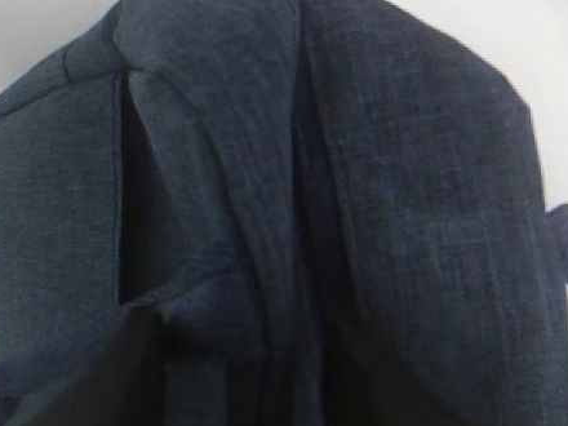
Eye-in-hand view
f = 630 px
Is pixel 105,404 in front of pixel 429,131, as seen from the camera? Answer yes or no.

yes

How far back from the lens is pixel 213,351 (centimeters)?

11.2 cm

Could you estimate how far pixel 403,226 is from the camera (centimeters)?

12.1 cm

